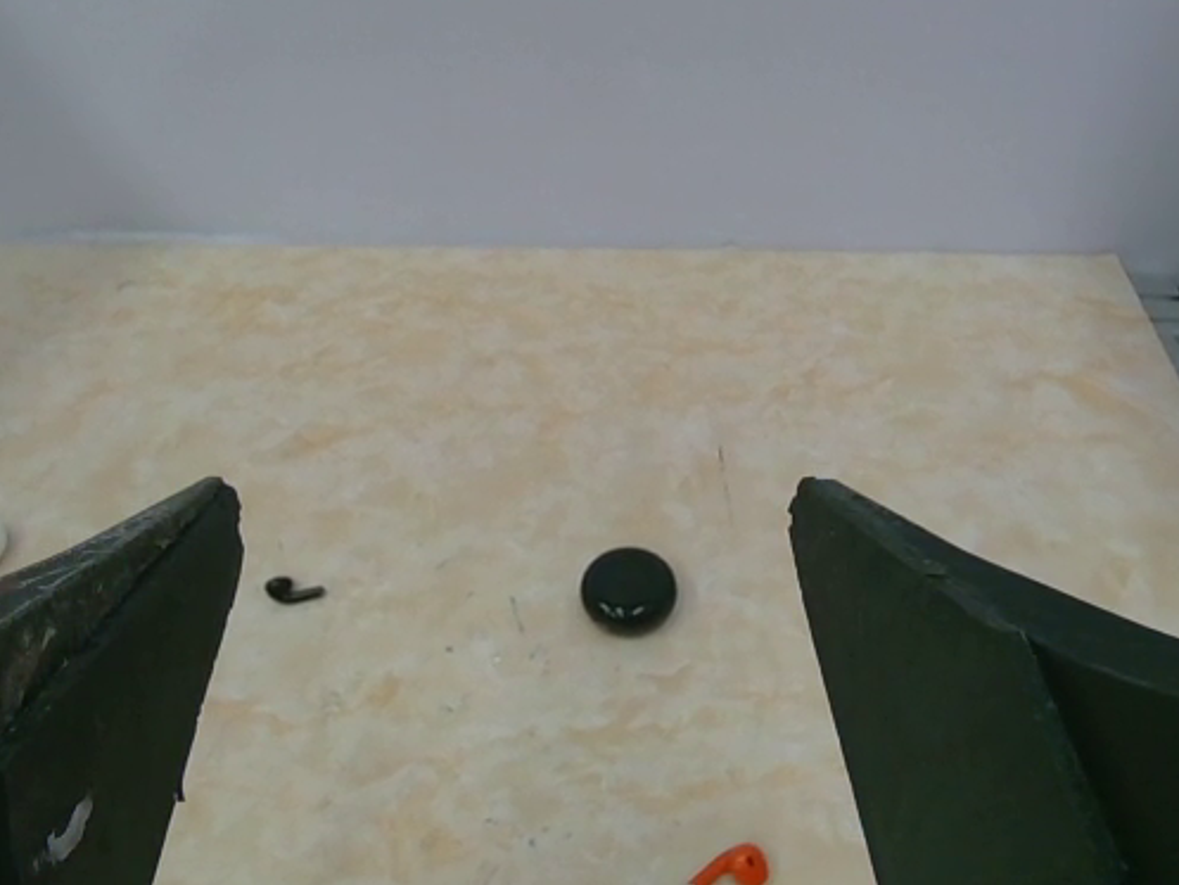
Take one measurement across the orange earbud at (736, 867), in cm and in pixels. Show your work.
True span: about 2.6 cm
Endpoints: (701, 872), (767, 864)
Span in pixels = sqrt((767 - 701)^2 + (872 - 864)^2) = 66 px
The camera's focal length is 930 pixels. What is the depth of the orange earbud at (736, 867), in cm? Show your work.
Distance = focal length * true span / span in pixels = 930 * 2.6 / 66 = 36.6 cm
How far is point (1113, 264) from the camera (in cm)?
67.3
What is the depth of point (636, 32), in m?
0.662
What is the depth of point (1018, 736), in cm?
8.2
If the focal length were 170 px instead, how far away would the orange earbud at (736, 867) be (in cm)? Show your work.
Distance = focal length * true span / span in pixels = 170 * 2.6 / 66 = 6.7 cm
